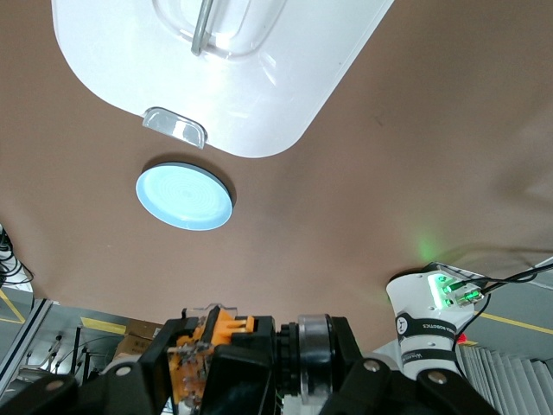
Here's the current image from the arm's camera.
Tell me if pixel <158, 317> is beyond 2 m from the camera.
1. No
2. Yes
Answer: 1.
